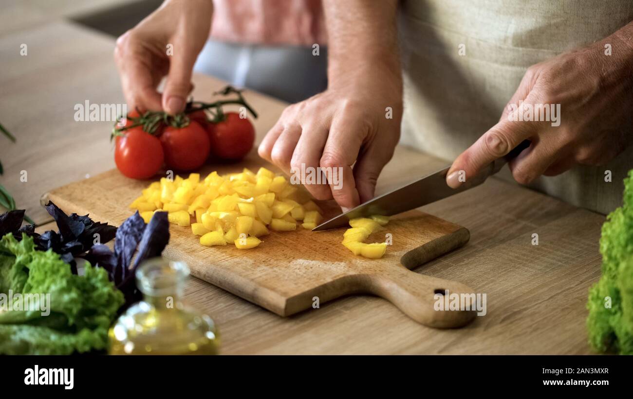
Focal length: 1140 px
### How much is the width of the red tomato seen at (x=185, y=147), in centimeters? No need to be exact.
Roughly 5cm.

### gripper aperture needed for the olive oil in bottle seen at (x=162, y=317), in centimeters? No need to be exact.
I'd put it at 7cm.

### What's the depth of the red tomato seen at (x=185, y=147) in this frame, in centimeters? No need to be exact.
Close to 120cm.

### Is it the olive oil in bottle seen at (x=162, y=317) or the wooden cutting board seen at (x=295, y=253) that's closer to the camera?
The olive oil in bottle is the nearer one.

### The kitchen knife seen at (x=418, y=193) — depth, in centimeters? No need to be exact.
The depth is 108cm.

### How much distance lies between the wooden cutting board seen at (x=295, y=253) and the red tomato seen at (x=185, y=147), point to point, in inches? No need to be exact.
Roughly 9in in a straight line.

